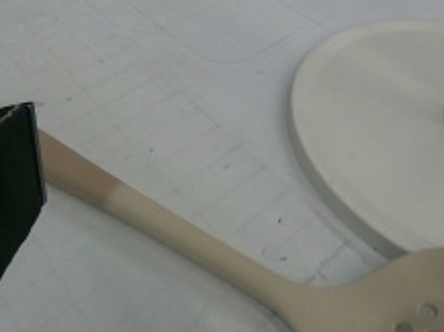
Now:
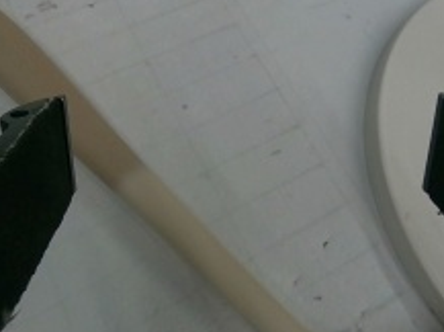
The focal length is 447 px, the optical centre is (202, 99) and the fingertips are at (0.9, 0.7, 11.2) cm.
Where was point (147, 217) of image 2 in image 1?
[134, 222]
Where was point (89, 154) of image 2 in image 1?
[77, 186]
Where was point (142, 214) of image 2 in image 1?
[129, 221]
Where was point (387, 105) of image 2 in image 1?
[300, 120]
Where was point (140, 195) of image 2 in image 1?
[125, 204]
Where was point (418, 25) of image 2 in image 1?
[307, 66]
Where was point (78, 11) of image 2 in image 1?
[60, 104]
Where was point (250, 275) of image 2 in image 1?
[224, 247]
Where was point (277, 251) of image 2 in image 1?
[243, 232]
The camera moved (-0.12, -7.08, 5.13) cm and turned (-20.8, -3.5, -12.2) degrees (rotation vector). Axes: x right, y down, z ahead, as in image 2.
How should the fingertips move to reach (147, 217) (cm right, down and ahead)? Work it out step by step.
Same point in image 1: (134, 222)
Lens distortion: small
Without the rotation = (134, 222) rotated by (20.8, 3.5, 12.2) degrees = (157, 44)
Shift in y = 44 - 217 = -173 px
Pixels from centre = 44 - 99 = -55 px
Depth = (focal length · move down - pixels from centre · move ahead) / shift = (447 · (-7.08) - (-55) · 5.13) / (-173) = (-3164.76 - (-282.15)) / (-173) = -2882.61 / (-173) = 16.7 cm
Right of the camera = (x - centre x) · depth / focal length = (147 - 202) · 16.7 / 447 = -2.1 cm
Down from the camera = (y - centre y) · depth / focal length = (217 - 99) · 16.7 / 447 = 4.4 cm
From the fingertips = (right, down, depth) - fingertips = (-2.1, 4.4, 16.7) - (0.9, 0.7, 11.2) = (-3.0, 3.7, 5.5) cm
Between the fingers? no
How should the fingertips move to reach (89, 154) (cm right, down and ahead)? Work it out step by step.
Same point in image 1: (77, 186)
Lens distortion: small
Without the rotation = (77, 186) rotated by (20.8, 3.5, 12.2) degrees = (107, -2)
Shift in y = -2 - 154 = -156 px
Pixels from centre = -2 - 99 = -101 px
Depth = (focal length · move down - pixels from centre · move ahead) / shift = (447 · (-7.08) - (-101) · 5.13) / (-156) = (-3164.76 - (-518.13)) / (-156) = -2646.63 / (-156) = 17.0 cm
Right of the camera = (x - centre x) · depth / focal length = (89 - 202) · 17.0 / 447 = -4.3 cm
Down from the camera = (y - centre y) · depth / focal length = (154 - 99) · 17.0 / 447 = 2.1 cm
From the fingertips = (right, down, depth) - fingertips = (-4.3, 2.1, 17.0) - (0.9, 0.7, 11.2) = (-5.2, 1.4, 5.8) cm
Between the fingers? no
